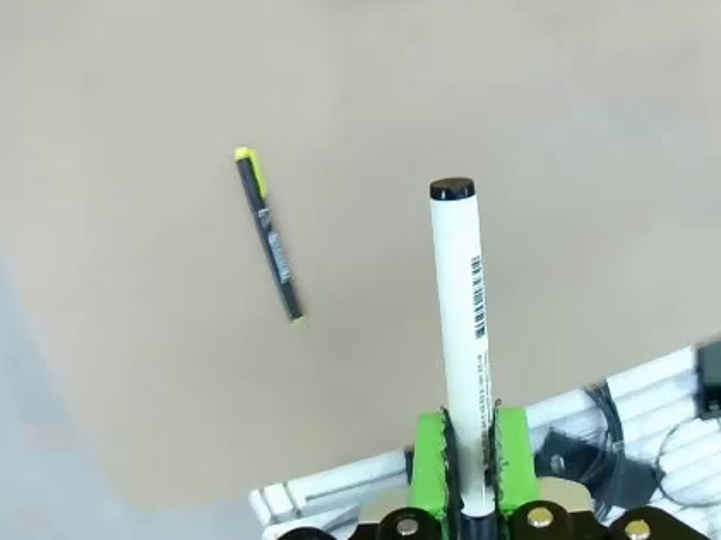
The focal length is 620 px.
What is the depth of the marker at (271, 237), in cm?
45.5
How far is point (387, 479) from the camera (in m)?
0.638
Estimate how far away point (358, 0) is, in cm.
41.0
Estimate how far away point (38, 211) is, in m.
0.436
